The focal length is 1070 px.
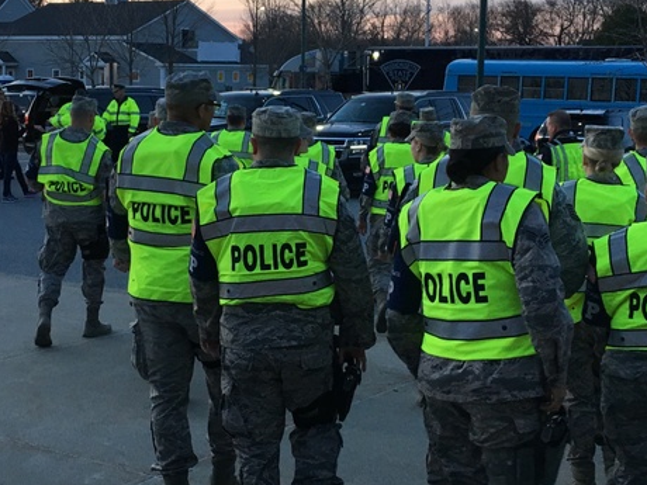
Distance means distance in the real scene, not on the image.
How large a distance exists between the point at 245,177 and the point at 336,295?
634 millimetres

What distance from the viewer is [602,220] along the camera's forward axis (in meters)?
5.62

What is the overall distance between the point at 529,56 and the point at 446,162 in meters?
31.3

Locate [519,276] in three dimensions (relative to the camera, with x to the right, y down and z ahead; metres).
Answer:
(0.68, 0.12, 3.77)

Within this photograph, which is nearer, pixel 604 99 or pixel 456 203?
pixel 456 203

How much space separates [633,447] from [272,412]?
1447 millimetres

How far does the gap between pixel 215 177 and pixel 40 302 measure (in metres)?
3.67

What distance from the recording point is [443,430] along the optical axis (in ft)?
13.1

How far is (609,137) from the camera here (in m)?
5.60

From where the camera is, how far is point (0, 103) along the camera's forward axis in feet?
58.5

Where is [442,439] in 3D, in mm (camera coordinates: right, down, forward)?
(443, 736, 4022)

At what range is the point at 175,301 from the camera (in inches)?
201

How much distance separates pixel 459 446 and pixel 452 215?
0.86 metres

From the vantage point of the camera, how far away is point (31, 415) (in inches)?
262

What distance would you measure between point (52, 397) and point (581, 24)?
6785cm

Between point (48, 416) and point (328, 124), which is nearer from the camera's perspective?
point (48, 416)

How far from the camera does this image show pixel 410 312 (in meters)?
4.23

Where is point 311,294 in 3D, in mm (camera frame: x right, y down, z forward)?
(-50, 214, 4397)

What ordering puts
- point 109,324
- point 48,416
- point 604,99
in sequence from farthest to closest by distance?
point 604,99 > point 109,324 > point 48,416

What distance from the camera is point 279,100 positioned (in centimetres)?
2056

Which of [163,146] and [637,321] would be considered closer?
[637,321]

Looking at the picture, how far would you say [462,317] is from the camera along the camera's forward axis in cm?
388

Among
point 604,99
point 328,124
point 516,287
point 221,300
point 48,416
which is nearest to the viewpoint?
point 516,287
